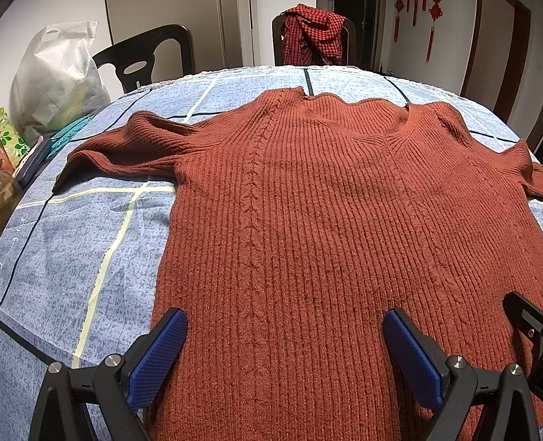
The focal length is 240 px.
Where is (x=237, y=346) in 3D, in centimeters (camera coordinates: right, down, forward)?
(-1.6, 5.5, 9.4)

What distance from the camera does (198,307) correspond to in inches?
4.24

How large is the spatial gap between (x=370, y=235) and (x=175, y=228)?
0.117 meters

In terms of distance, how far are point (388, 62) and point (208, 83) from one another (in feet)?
10.968

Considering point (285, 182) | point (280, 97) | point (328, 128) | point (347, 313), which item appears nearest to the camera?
point (347, 313)

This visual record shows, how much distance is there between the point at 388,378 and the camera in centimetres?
7.8

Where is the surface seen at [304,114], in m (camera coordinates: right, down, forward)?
(0.035, -0.117, 0.244)

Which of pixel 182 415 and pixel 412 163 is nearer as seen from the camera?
pixel 182 415

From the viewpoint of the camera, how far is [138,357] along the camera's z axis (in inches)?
2.57

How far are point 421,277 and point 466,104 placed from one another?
1.691 feet

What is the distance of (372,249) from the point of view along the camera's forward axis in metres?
0.125

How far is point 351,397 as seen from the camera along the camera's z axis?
75mm

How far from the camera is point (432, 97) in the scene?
337 mm

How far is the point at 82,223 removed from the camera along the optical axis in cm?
15.9

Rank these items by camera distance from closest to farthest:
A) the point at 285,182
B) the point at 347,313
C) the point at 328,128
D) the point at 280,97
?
the point at 347,313
the point at 285,182
the point at 328,128
the point at 280,97

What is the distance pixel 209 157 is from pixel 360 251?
134 millimetres

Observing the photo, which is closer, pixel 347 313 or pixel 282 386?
pixel 282 386

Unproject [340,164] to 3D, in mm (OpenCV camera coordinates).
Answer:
(52, -43, 174)

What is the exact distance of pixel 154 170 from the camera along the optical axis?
0.618 ft

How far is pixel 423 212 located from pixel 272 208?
0.340ft

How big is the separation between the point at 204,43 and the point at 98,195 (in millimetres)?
953

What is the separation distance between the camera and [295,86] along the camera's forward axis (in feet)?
1.085

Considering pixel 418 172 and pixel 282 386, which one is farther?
pixel 418 172
